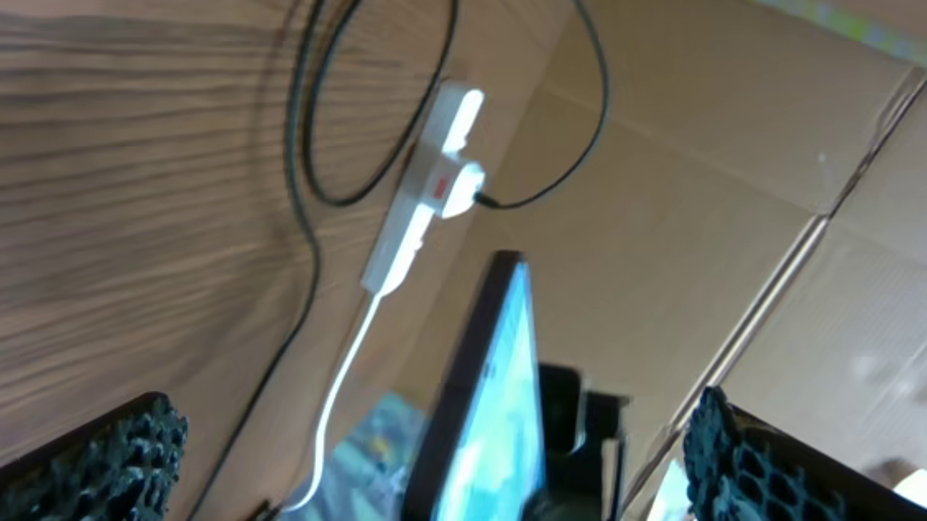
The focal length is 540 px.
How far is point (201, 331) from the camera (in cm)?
29.5
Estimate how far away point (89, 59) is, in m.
0.16
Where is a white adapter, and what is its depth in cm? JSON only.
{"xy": [442, 181], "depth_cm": 44.3}
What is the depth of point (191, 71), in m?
0.20
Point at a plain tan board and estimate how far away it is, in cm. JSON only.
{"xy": [748, 86], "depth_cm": 70.9}
